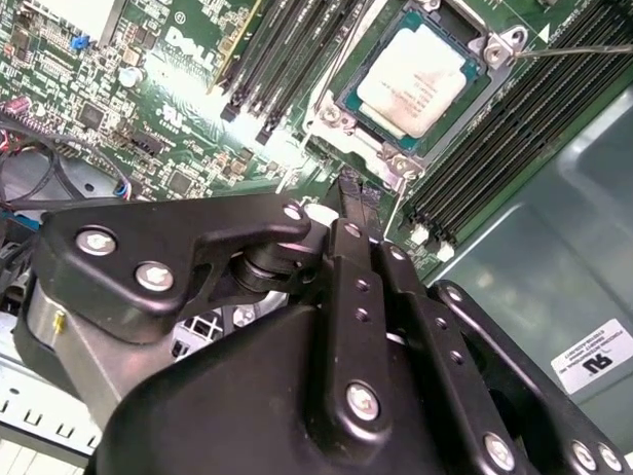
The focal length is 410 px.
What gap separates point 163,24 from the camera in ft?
0.649

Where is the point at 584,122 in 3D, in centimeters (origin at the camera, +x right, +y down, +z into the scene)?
(14.2, -6.1, 21.3)

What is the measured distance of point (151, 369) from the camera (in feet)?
0.221

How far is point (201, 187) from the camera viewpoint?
0.243 meters

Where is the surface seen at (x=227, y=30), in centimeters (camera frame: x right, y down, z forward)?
(-4.4, -10.2, 19.8)

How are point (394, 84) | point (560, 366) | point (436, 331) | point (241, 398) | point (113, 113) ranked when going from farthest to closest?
point (113, 113) > point (394, 84) > point (560, 366) > point (436, 331) > point (241, 398)

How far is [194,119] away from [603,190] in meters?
0.208

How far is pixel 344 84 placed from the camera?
0.207 m

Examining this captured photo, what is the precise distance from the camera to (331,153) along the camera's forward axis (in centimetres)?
22.9

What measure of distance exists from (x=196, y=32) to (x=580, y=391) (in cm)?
22.7

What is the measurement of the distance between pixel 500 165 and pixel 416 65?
75 millimetres

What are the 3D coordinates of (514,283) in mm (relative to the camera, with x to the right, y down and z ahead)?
(99, 23, 204)

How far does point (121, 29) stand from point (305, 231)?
0.538 ft

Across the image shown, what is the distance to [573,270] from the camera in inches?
7.01

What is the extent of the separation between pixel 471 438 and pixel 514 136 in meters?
0.194

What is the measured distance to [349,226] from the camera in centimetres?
12.5

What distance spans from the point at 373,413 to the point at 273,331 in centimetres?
2.4

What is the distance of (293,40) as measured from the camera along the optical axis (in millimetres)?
196

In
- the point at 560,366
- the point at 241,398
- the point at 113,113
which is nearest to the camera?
the point at 241,398

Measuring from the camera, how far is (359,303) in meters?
0.086

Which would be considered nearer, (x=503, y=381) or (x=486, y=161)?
(x=503, y=381)

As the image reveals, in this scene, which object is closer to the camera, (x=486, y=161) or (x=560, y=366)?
(x=560, y=366)

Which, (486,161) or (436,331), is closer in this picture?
(436,331)
